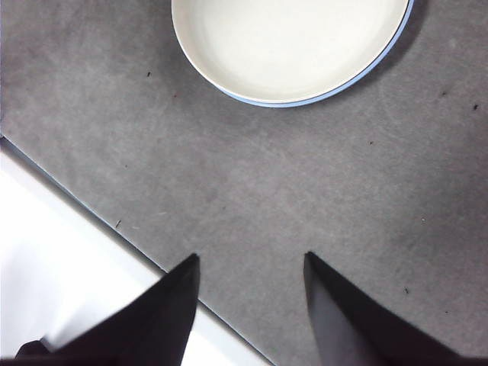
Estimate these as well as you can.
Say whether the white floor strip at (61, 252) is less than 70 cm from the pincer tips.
yes
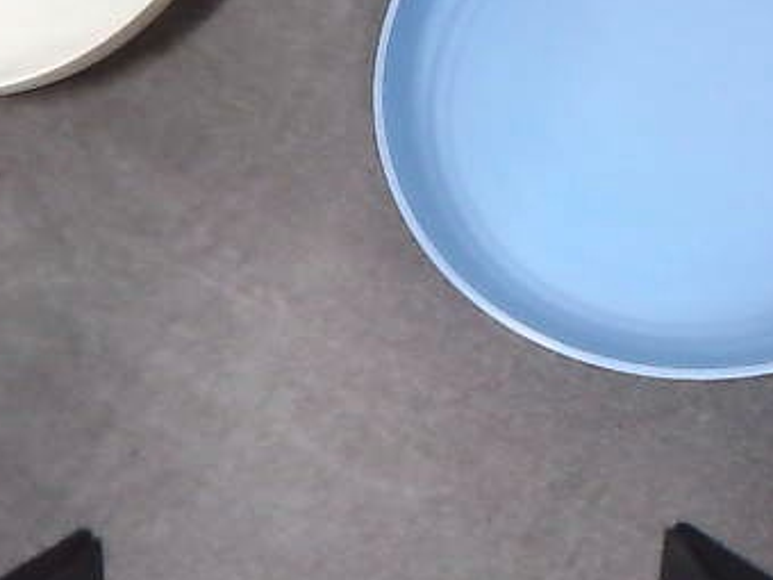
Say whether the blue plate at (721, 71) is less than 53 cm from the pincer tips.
yes
